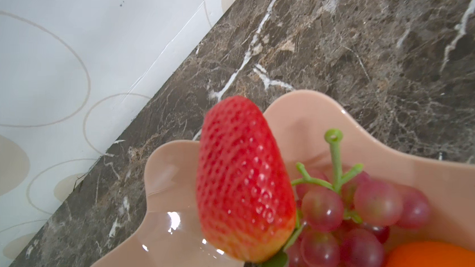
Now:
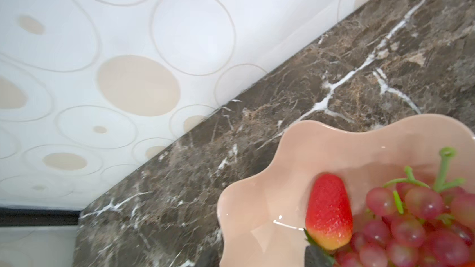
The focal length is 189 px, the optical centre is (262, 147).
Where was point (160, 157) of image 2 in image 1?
[28, 250]
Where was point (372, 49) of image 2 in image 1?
[247, 46]
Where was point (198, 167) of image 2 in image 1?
[82, 245]
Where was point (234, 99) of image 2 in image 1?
[117, 139]
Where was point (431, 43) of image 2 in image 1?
[295, 28]
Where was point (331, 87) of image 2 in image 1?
[218, 95]
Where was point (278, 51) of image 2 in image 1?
[154, 71]
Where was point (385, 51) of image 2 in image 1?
[259, 45]
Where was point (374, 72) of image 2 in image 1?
[254, 69]
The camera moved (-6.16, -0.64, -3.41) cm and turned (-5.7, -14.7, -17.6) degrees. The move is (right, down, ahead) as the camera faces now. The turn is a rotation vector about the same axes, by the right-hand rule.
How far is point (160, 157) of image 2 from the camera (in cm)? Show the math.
Match in image 1: (28, 250)
Lens distortion: small, but non-square pixels can throw off triangulation
Depth ≈ 37.1 cm
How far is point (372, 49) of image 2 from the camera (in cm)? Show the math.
Match in image 1: (247, 46)
Lens distortion: small, but non-square pixels can throw off triangulation
Depth ≈ 22.6 cm
